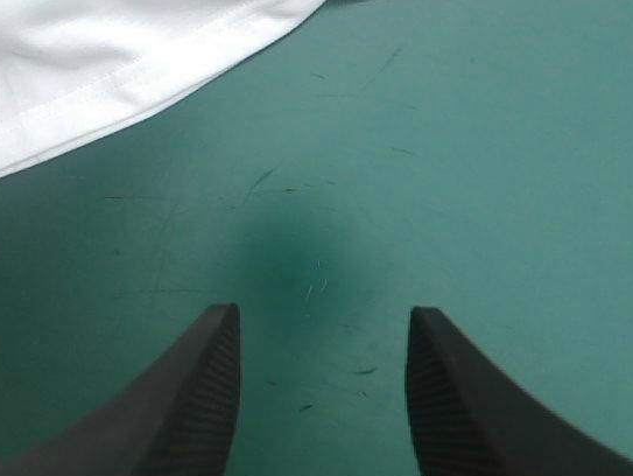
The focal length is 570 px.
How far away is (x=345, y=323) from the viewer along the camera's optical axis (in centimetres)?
26.9

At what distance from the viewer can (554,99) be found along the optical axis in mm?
273

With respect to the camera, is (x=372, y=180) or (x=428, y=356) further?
(x=372, y=180)

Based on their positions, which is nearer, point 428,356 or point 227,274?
point 428,356

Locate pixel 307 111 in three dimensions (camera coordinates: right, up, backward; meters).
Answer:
(-0.004, 0.059, -0.266)

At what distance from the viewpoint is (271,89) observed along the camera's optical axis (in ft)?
0.869

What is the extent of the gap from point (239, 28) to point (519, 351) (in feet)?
0.655

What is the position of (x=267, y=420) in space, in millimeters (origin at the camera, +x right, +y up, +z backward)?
(-22, -82, -268)

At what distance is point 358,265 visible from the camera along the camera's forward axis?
269 millimetres

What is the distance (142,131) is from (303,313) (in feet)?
0.365

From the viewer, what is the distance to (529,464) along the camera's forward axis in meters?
0.069

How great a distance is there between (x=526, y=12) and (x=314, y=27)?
102 mm

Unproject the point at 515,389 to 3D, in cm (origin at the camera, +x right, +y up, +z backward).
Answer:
(3.0, -2.3, -8.9)

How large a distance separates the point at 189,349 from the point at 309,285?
0.558 ft

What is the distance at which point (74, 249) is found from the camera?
0.260m

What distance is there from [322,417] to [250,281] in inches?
2.74

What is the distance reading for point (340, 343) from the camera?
0.269 meters

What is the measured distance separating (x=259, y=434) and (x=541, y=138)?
19.0cm

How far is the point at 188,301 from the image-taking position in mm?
265

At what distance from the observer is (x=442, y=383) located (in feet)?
0.317
